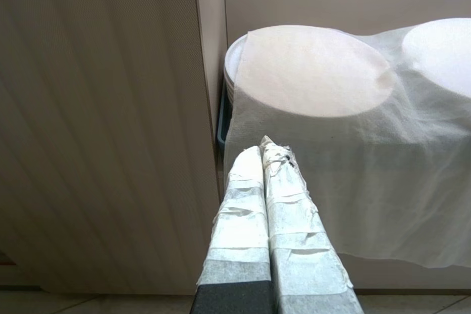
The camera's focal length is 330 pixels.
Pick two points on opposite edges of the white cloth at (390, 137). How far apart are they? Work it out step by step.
Actual size ≈ 36.4 cm
Endpoints: (390, 31), (390, 259)
Size in pixels = 259 − 31 = 228 px
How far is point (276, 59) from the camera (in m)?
0.462
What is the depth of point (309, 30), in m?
0.527
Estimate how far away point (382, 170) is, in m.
0.406
